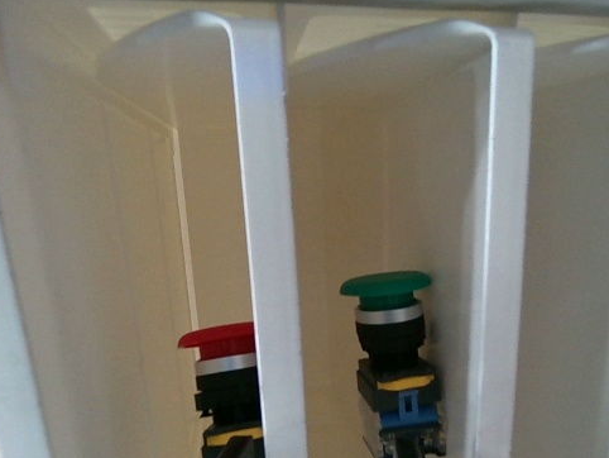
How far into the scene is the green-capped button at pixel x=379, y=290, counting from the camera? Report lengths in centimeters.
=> The green-capped button at pixel x=379, y=290 sits about 19.9 centimeters away.
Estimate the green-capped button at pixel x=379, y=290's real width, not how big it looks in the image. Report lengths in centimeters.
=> 1.6 centimeters or so.
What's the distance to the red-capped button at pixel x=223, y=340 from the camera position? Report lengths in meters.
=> That's 0.190 meters.
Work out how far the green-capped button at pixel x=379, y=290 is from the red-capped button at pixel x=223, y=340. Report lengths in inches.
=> Around 2.6 inches.
